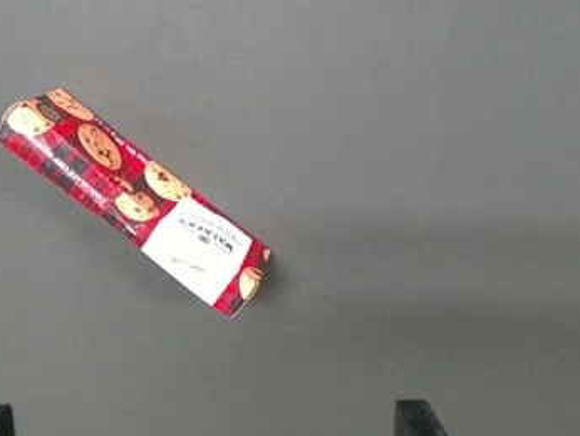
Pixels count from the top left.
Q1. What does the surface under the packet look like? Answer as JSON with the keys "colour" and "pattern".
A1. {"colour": "grey", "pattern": "plain"}

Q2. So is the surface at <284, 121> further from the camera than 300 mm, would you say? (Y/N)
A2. Y

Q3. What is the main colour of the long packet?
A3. Red

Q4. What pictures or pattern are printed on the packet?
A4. It has pictures of round cookies with dark chips on a tartan background.

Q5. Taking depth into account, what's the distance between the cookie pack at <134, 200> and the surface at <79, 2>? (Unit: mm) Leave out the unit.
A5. 172

